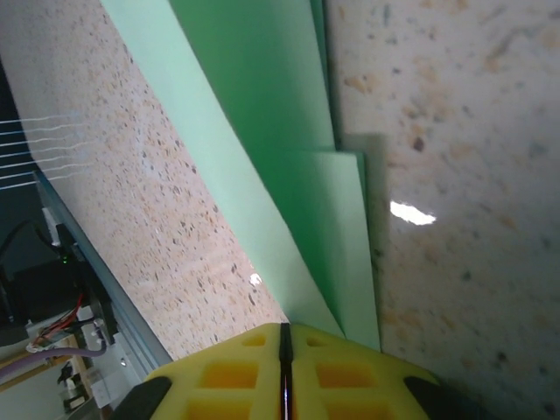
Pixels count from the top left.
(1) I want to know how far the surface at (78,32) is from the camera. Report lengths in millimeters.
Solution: About 173 mm.
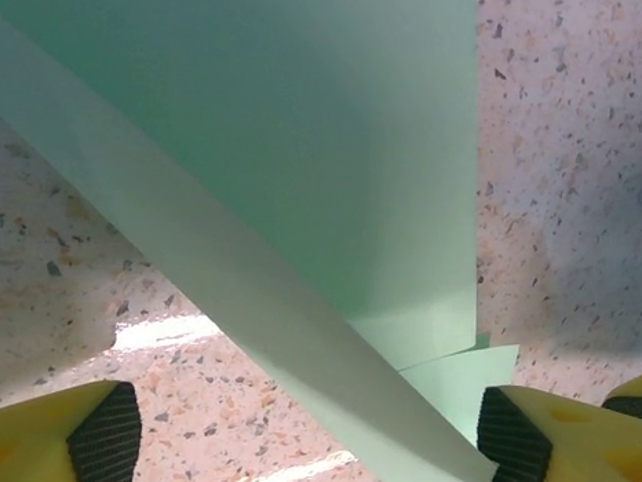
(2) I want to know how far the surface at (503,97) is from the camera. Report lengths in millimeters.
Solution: About 132 mm.
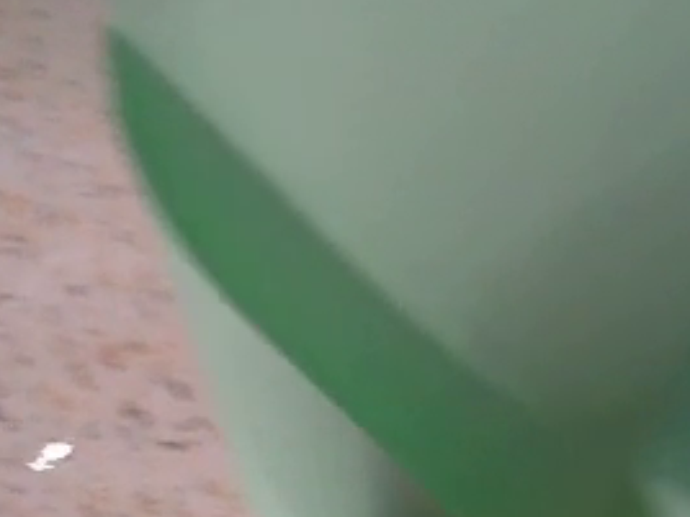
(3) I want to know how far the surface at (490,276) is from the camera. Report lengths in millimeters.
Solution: About 116 mm.
